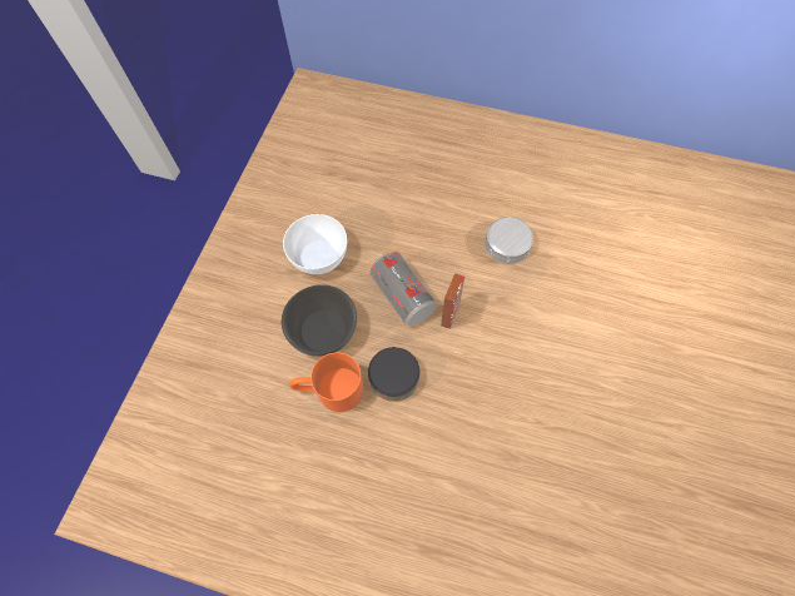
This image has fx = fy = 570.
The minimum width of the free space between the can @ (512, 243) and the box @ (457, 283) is 4.6 inches.
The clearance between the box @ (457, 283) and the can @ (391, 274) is 0.6 inches.
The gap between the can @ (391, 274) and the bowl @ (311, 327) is 2.3 inches.
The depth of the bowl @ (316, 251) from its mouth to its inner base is 2.1 inches.
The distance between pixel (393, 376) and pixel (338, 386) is 3.8 inches.
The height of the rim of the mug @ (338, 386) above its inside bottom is 2.7 inches.
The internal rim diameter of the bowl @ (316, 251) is 4.4 inches.
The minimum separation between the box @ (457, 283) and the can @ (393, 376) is 3.2 inches.
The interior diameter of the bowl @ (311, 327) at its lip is 4.8 inches.
